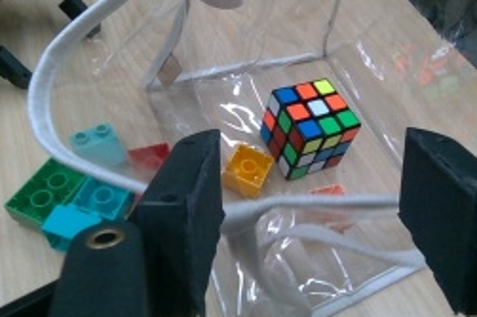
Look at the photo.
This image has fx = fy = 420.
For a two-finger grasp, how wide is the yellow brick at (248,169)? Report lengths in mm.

35 mm

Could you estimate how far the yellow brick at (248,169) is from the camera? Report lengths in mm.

335 mm

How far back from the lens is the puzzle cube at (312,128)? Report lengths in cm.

31.8 cm

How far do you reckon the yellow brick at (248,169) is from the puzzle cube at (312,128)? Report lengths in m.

0.063 m

